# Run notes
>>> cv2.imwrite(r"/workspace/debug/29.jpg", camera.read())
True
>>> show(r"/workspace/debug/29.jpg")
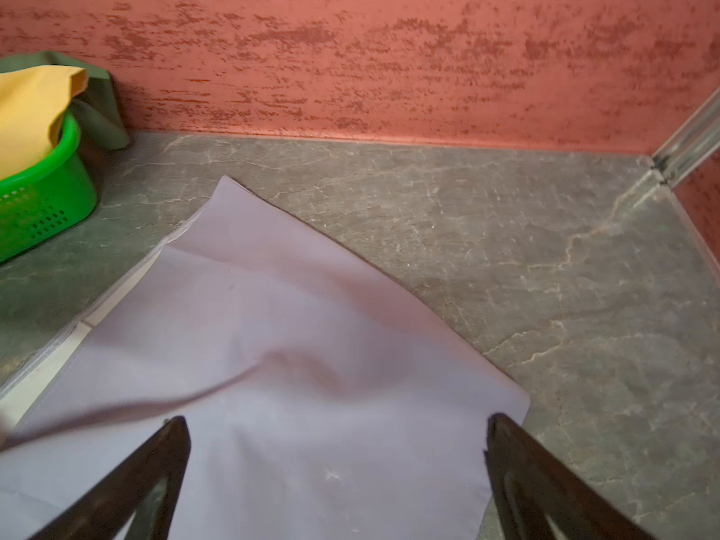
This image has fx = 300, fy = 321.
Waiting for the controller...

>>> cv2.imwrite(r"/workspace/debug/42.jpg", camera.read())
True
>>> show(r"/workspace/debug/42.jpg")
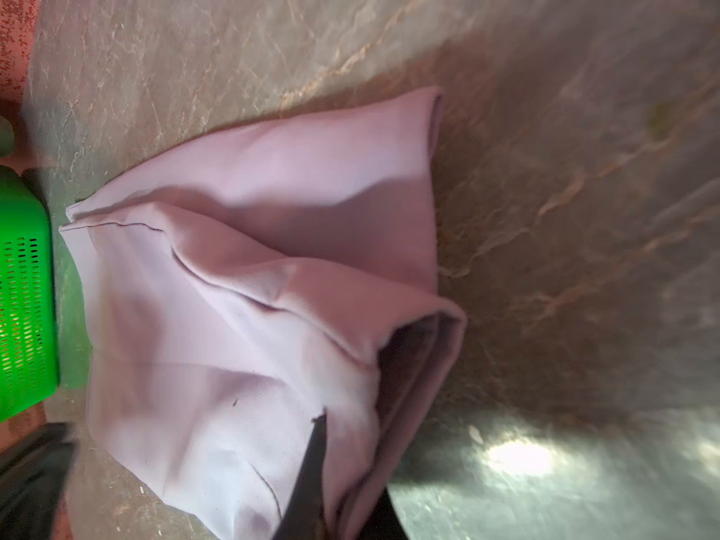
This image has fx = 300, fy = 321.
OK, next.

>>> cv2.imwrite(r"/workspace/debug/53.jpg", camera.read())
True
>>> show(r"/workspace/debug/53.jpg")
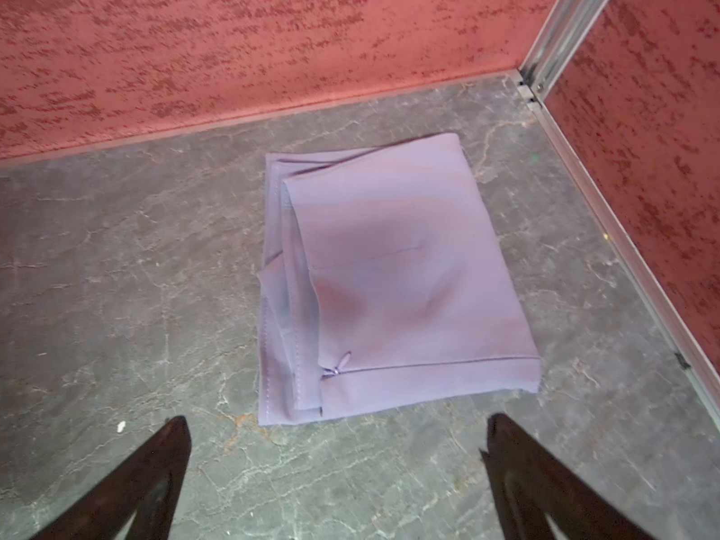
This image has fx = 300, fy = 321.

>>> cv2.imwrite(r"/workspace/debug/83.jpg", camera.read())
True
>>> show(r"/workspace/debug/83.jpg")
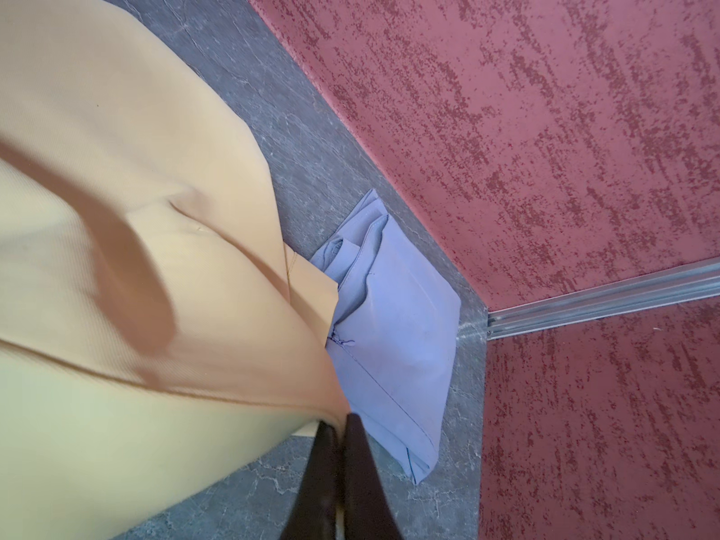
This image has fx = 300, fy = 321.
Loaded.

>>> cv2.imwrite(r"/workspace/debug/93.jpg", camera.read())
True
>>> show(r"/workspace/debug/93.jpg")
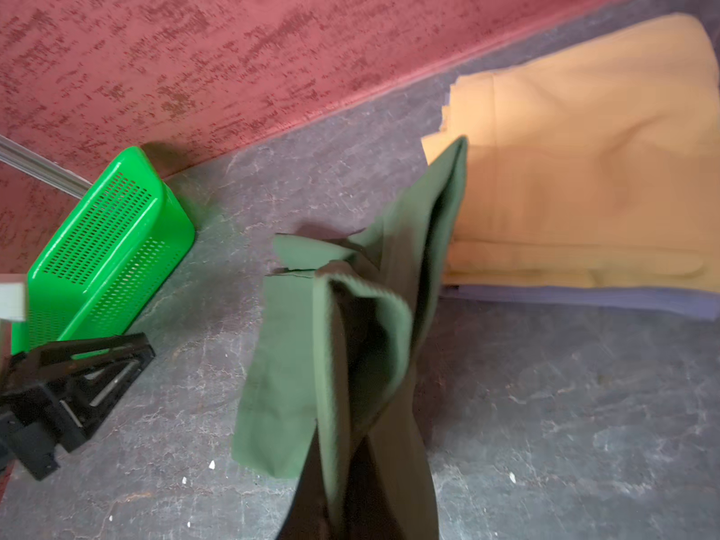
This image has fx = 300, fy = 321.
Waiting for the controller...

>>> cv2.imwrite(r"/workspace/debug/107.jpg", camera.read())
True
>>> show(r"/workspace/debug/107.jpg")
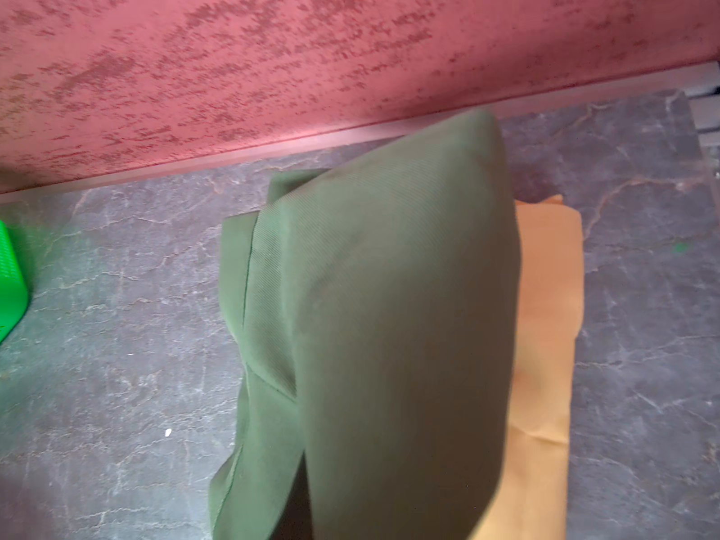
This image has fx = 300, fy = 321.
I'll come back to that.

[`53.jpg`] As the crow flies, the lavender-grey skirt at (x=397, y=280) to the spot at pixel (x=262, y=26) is 11 inches.
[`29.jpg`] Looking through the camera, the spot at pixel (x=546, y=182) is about 17 inches away.
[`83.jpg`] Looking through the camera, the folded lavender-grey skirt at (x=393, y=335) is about 12 inches away.
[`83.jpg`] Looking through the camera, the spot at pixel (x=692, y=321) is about 17 inches away.
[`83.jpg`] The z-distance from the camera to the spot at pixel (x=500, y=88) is 15 inches.
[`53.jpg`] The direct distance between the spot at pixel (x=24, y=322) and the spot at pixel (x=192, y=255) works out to 6 inches.
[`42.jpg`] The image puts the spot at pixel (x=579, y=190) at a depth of 3 inches.
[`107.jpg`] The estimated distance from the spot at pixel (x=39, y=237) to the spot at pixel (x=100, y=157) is 6 inches.
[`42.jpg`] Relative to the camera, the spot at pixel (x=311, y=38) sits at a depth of 5 inches.
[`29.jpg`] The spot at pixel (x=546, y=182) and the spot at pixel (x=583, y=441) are 11 inches apart.
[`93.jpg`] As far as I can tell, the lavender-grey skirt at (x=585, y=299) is 11 inches from the camera.
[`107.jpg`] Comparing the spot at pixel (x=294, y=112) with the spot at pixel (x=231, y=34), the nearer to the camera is the spot at pixel (x=231, y=34).
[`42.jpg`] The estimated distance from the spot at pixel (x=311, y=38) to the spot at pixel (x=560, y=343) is 5 inches.
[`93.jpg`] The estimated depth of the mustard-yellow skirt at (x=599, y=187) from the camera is 9 inches.
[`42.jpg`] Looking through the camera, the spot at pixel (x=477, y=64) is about 4 inches away.
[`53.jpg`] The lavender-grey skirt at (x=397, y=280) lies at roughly 10 inches from the camera.
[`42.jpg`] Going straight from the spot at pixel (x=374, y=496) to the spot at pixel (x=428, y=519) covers 3 inches.
